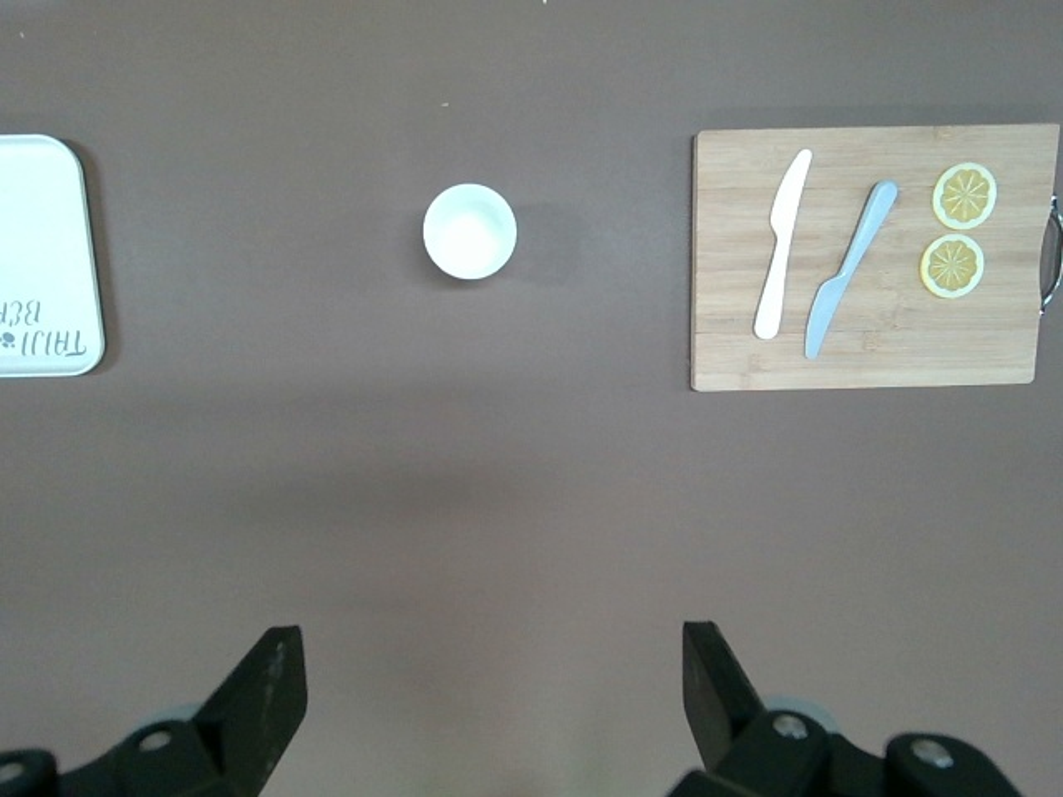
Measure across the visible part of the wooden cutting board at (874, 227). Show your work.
Actual size ≈ 23.7 cm
Endpoints: (873, 129), (877, 386)
Size in the image = √((877 − 873)² + (386 − 129)²) = 257 px
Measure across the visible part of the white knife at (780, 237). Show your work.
Actual size ≈ 16.9 cm
Endpoints: (762, 337), (797, 153)
Size in the image = √((797 − 762)² + (337 − 153)²) = 187 px
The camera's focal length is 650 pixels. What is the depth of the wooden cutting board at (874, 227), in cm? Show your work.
Depth = focal length × actual size ÷ size in the image = 650 × 23.7 ÷ 257 = 59.9 cm
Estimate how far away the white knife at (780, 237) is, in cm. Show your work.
Depth = focal length × actual size ÷ size in the image = 650 × 16.9 ÷ 187 = 58.7 cm
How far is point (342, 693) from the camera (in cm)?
67.5
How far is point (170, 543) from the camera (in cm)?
65.0
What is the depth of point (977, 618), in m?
0.66
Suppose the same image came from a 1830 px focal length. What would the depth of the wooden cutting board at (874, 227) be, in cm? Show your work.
Depth = focal length × actual size ÷ size in the image = 1830 × 23.7 ÷ 257 = 168.8 cm
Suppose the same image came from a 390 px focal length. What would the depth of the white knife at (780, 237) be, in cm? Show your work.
Depth = focal length × actual size ÷ size in the image = 390 × 16.9 ÷ 187 = 35.2 cm
